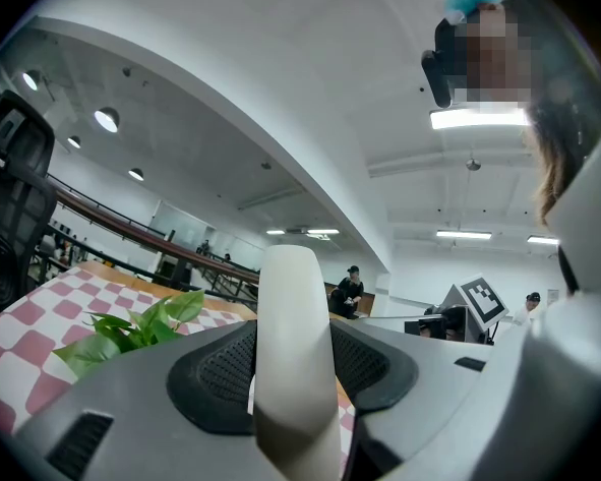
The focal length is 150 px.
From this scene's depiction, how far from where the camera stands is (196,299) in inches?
8.38

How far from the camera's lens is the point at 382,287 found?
13.323 ft

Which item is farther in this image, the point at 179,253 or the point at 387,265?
the point at 387,265

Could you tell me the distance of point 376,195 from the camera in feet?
10.033

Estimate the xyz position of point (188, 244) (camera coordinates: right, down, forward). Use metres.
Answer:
(-4.048, 0.128, 4.784)

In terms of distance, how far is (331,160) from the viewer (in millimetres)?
1908

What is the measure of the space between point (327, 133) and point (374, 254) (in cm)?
251.1

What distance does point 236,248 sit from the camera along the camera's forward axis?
5.967m

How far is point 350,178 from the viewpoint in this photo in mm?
2290

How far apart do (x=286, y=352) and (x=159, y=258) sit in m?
5.462

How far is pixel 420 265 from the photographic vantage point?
3717 millimetres

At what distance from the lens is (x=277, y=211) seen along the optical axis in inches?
210.86

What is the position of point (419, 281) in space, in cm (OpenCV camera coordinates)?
(328.7, 109.5, 358.3)

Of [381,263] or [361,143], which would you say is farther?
[381,263]

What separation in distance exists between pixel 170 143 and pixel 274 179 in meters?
3.043

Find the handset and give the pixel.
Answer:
(292,317)

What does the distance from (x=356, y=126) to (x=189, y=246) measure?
5.981m

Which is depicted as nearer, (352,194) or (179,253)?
(179,253)
